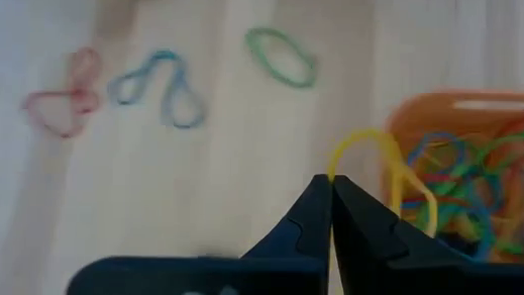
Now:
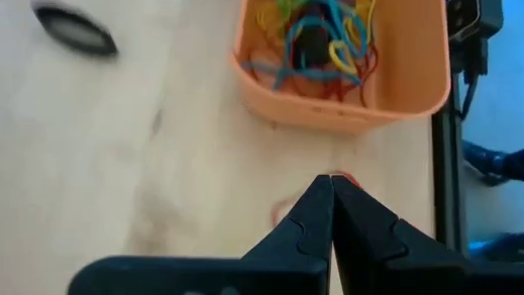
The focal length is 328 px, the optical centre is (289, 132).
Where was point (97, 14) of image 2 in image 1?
[234, 248]
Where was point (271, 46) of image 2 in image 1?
hidden
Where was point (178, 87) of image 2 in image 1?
out of view
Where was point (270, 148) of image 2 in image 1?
out of view
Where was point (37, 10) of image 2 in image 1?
hidden
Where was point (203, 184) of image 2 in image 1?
out of view
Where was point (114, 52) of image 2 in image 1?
hidden
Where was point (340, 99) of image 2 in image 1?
out of view
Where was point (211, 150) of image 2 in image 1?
out of view
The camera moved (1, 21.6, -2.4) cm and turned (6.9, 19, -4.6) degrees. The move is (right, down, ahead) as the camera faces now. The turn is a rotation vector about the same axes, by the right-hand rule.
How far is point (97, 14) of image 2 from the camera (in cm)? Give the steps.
In image 1: (234, 248)
Lens distortion: small
Without the rotation = (234, 248) rotated by (-6.9, -19, 4.6) degrees = (90, 303)
Parallax in y = 303 - 14 = 289 px
Pixels from centre = 303 - 132 = 171 px
Depth = (focal length × move down - pixels from centre × move ahead) / parallax = (328 × 21.6 - 171 × (-2.4)) / 289 = (7084.8 - (-410.4)) / 289 = 7495.2 / 289 = 25.9 cm
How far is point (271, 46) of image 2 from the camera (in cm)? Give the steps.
In image 1: hidden, so can't triangulate
Estimated depth ≈ 27.5 cm
